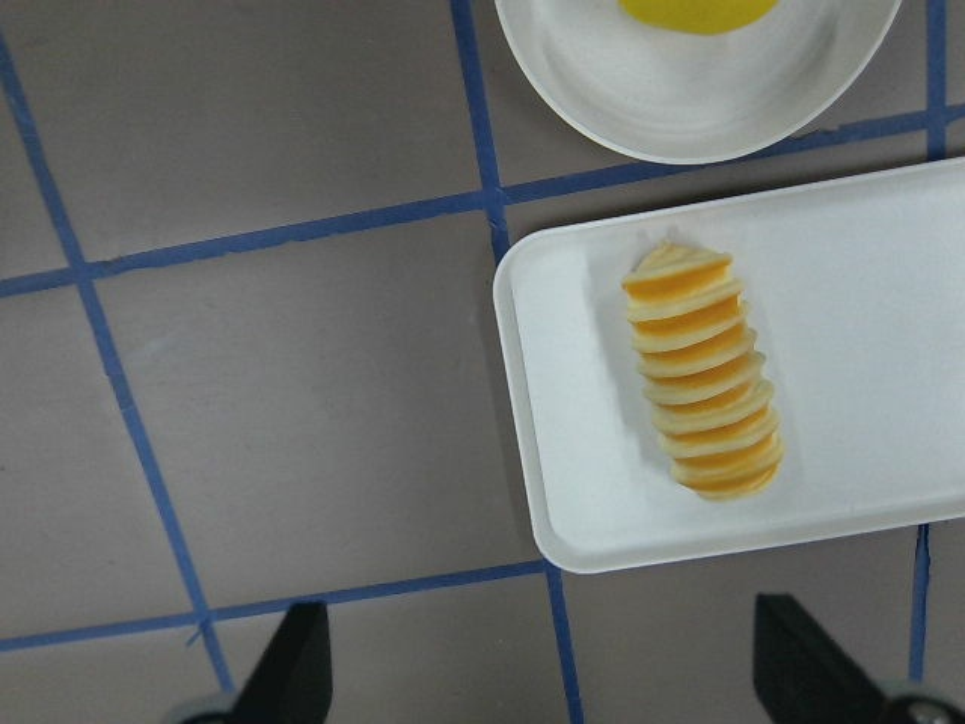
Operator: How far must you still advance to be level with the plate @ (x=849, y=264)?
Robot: 249 mm
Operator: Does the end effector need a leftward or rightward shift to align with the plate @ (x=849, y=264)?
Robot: Right
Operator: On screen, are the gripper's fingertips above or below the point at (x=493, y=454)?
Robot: Below
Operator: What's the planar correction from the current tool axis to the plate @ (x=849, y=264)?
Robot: 194 mm right, 86 mm up
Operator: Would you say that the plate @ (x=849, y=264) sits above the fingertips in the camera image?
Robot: Yes
